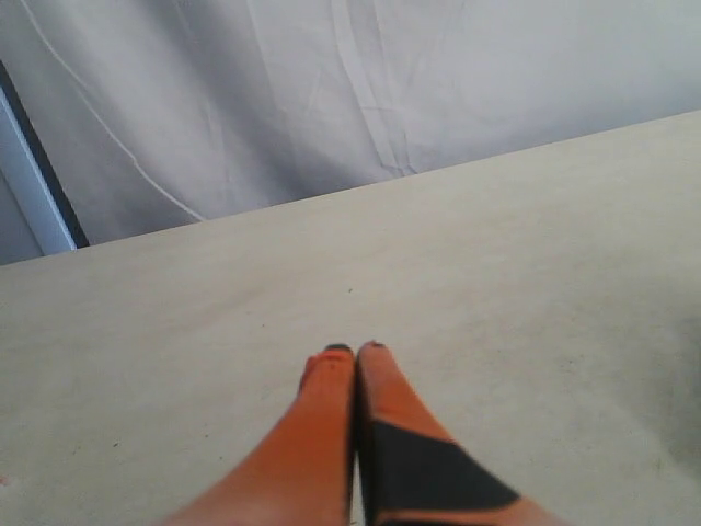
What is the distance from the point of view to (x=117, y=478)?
354 millimetres

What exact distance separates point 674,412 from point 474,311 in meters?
0.156

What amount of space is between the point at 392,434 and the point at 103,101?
68.4cm

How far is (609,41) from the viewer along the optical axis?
0.741m

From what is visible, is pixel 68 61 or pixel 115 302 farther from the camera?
pixel 68 61

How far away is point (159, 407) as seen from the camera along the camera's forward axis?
0.406 meters

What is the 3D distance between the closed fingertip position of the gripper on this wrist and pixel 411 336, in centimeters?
32.0

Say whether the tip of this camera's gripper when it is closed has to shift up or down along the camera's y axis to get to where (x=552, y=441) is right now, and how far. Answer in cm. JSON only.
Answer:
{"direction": "down", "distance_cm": 9.1}

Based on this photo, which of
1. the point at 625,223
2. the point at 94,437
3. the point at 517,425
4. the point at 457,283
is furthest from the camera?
the point at 625,223

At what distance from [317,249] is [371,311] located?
0.138 metres

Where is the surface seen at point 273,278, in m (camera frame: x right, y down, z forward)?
(-0.077, 0.040, 0.544)

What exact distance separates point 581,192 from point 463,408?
1.177ft

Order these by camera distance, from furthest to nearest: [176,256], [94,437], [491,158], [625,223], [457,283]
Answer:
[491,158], [176,256], [625,223], [457,283], [94,437]

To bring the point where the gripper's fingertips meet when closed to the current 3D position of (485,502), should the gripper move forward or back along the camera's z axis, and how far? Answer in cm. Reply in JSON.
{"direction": "back", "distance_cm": 5.7}

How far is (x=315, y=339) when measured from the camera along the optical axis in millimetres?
449

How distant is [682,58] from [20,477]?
90.8 cm

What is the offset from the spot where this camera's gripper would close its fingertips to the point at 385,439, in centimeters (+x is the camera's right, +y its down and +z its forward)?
(0.4, -0.3, -4.1)

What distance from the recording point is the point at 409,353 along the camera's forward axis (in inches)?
16.39

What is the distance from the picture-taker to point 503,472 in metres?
0.315

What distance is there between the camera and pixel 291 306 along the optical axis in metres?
0.496

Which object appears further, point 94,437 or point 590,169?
point 590,169

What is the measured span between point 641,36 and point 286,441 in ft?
2.761

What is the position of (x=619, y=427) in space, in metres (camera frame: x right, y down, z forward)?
(0.164, 0.115, 0.332)

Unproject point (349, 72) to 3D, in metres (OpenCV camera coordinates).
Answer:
(0.001, -0.214, 0.696)

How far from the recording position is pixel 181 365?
44.5 cm

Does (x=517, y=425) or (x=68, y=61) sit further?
(x=68, y=61)

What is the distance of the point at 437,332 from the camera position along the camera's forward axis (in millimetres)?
432
